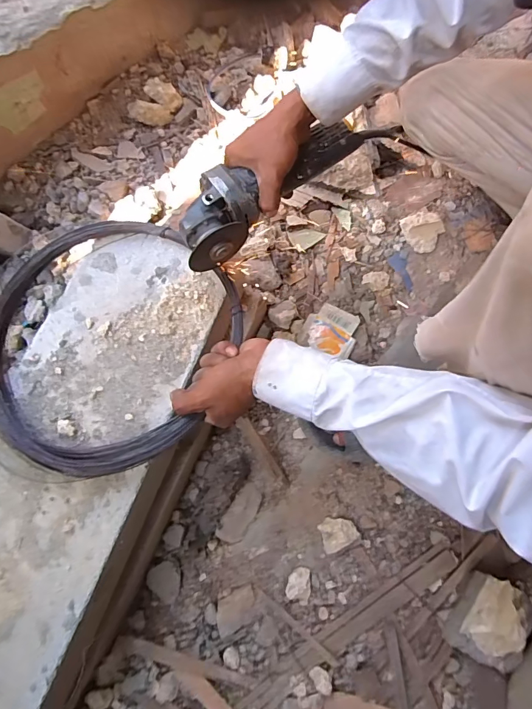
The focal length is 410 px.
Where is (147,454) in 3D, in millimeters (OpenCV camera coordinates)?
(-117, 95, 446)

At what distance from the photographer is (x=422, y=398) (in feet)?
1.07

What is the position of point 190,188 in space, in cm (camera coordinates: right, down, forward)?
(-13.1, -30.1, 70.0)

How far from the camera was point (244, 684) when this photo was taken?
1.777ft

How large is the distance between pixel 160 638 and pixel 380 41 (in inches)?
27.53

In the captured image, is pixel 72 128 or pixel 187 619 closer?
pixel 187 619

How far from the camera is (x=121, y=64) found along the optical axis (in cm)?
69.1

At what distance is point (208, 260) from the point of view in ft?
1.54

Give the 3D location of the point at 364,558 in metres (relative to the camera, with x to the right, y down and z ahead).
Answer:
(0.131, 0.254, 0.564)

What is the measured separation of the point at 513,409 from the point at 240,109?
0.70 metres

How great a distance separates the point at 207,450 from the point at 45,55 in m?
0.65

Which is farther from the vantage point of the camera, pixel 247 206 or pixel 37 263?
pixel 37 263

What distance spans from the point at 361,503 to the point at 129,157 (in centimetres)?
68.3

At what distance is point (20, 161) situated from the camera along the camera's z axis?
2.291 ft

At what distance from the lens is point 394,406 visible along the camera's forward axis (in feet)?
1.12

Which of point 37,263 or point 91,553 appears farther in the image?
point 37,263

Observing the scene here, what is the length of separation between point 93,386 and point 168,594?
0.28 metres

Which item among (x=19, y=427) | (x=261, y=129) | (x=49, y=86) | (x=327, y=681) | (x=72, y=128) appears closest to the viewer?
(x=261, y=129)

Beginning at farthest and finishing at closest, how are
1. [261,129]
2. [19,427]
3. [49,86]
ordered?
[49,86], [19,427], [261,129]

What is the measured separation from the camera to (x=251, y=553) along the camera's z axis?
581mm

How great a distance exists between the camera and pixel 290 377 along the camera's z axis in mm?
399

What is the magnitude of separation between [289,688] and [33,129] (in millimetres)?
888

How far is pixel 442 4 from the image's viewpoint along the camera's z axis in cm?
31.3
